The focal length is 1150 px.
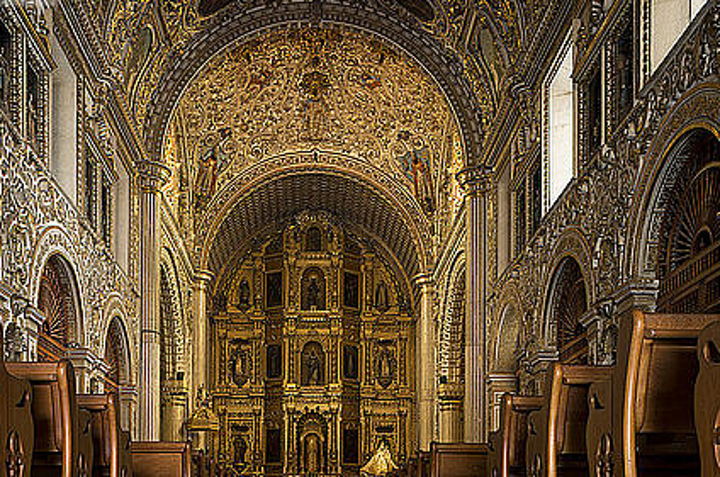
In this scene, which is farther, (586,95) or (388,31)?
(388,31)

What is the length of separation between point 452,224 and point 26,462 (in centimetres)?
2129

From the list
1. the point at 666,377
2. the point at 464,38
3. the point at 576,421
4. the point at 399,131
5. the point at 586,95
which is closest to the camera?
the point at 666,377

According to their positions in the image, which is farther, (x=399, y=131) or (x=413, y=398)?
(x=413, y=398)

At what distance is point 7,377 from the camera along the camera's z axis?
5.49 m

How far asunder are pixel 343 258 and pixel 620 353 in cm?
3187

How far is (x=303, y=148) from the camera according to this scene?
100 ft

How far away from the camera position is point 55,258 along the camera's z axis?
1440cm

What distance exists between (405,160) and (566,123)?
13813 mm

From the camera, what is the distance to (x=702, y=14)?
9610mm

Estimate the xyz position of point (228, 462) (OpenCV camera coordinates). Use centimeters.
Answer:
(-415, 707, 3618)

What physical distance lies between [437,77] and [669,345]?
54.0 feet

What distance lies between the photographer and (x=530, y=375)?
17474 millimetres

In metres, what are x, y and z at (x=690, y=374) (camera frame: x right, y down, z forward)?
(1.56, 0.64, 5.52)

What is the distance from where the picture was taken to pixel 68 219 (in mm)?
15000

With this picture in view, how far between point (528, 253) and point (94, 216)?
6.63m

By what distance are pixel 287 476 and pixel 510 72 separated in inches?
818

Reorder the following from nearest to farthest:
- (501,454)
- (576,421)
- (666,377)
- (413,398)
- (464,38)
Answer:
1. (666,377)
2. (576,421)
3. (501,454)
4. (464,38)
5. (413,398)

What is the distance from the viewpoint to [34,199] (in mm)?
13270

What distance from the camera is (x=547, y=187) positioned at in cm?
1592

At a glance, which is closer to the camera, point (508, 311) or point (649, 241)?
point (649, 241)

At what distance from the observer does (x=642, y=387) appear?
548 cm

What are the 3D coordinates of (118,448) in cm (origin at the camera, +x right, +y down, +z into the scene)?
(-188, 164, 887)
